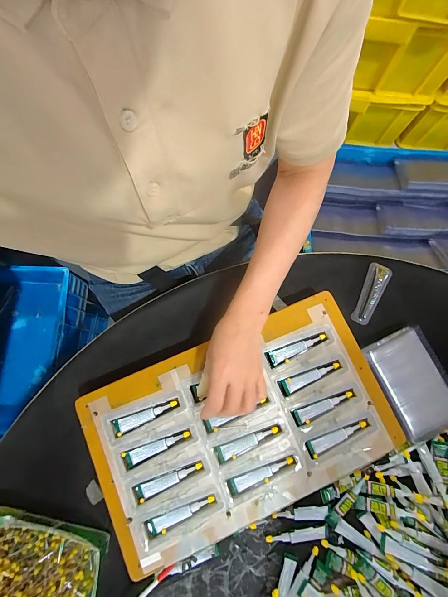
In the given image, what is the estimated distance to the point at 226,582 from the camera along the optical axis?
0.36 meters

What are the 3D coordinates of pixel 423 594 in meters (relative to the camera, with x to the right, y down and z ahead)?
(0.254, 0.377, 0.343)

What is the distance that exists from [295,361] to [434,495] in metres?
0.26

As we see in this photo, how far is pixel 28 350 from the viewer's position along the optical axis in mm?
695

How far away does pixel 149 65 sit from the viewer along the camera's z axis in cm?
15.2

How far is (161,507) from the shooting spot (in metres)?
0.34

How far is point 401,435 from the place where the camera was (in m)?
0.36

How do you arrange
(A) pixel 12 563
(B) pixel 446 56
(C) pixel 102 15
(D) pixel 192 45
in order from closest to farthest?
(C) pixel 102 15, (D) pixel 192 45, (A) pixel 12 563, (B) pixel 446 56

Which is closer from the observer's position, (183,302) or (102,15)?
(102,15)

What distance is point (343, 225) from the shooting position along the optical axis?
0.72m

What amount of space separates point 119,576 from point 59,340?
42.5 cm

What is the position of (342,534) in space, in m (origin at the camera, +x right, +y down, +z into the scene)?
(0.163, 0.325, 0.371)

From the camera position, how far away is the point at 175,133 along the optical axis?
18.9 centimetres

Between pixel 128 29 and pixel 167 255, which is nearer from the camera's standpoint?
pixel 128 29

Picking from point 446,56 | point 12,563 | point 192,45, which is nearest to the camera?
point 192,45

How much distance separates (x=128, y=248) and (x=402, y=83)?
2.215ft

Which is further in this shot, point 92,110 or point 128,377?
point 128,377

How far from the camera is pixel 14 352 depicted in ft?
2.26

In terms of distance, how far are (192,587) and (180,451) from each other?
0.19 metres

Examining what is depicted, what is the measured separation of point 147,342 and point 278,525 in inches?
12.31

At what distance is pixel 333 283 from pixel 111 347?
0.37 m

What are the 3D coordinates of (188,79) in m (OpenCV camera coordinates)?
(-0.022, -0.134, 0.165)

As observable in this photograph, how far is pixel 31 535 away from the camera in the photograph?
356 mm
